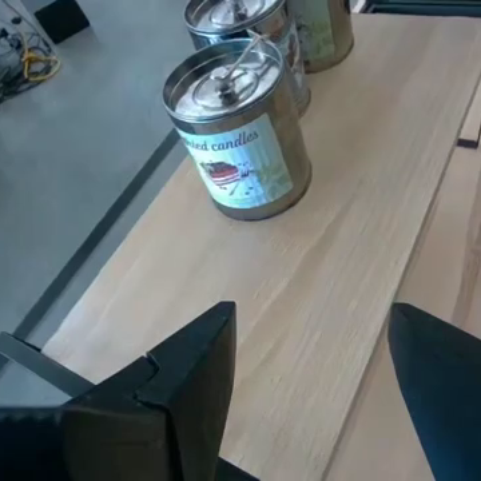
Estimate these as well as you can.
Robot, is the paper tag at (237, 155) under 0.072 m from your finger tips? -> No.
